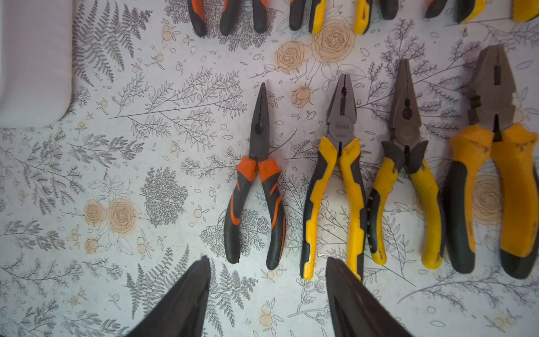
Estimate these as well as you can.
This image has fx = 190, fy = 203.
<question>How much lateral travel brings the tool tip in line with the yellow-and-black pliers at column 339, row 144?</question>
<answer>2.5in to the right</answer>
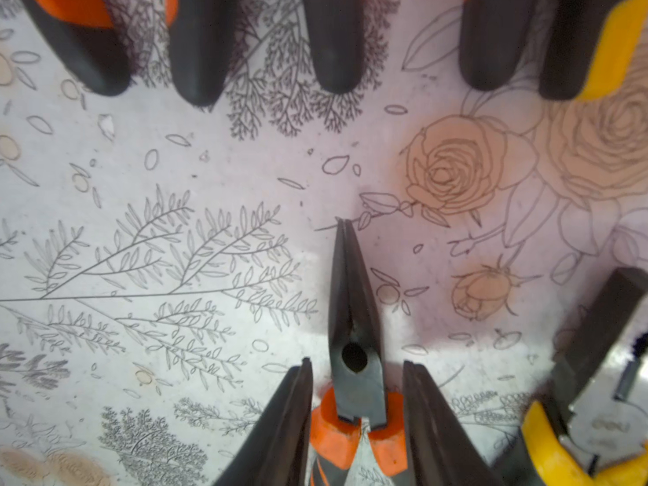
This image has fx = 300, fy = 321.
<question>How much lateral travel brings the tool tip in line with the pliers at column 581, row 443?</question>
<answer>2.8in to the right</answer>
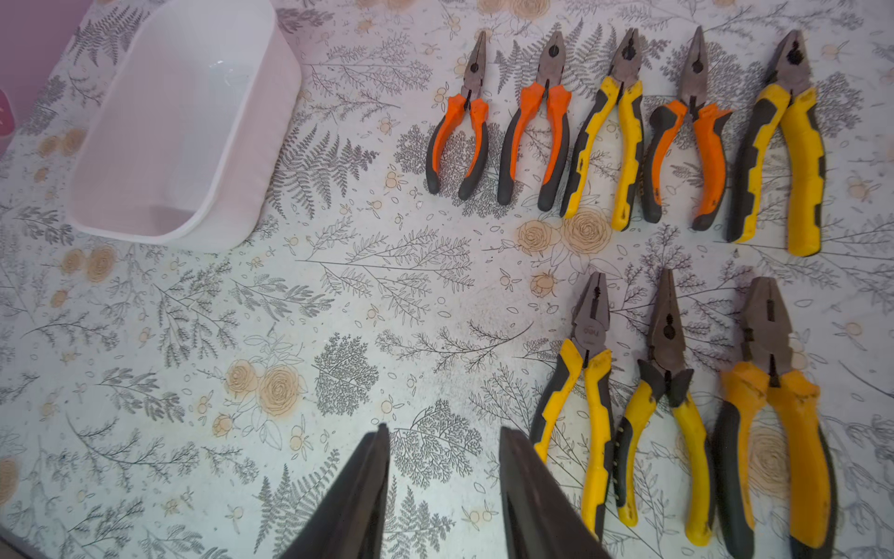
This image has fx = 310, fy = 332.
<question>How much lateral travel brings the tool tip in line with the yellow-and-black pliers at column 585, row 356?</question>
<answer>4.0in to the right</answer>
